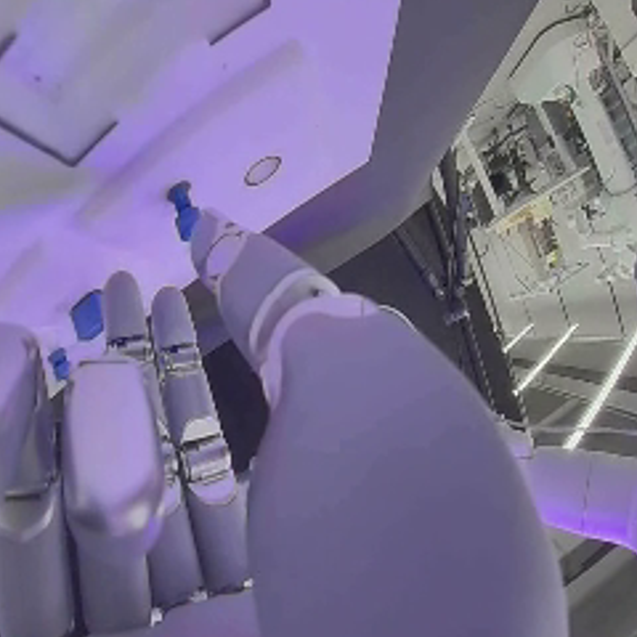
Based on this photo, what's the distance between the point at [102, 261] and the point at [452, 51]?
[A] 23.3 cm [B] 6.6 cm [C] 12.4 cm [D] 43.8 cm

[A] 23.3 cm

Can you estimate how far the point at [317, 9] is from the point at [545, 112]?
[A] 247.6 cm [B] 362.1 cm

[B] 362.1 cm

Next: the point at [269, 65] or the point at [176, 30], which is closer to the camera?
[A] the point at [269, 65] [B] the point at [176, 30]

[B] the point at [176, 30]

the point at [317, 9] further than 8 cm from cam
[A] Yes [B] No

[A] Yes

What distance separates the point at [176, 30] from the point at [436, 139]?
[A] 62.3 cm [B] 17.4 cm [C] 9.2 cm [D] 33.0 cm

[D] 33.0 cm

Distance from camera: which is greater, the point at [102, 261] or the point at [545, 112]?
[A] the point at [545, 112] [B] the point at [102, 261]

[A] the point at [545, 112]

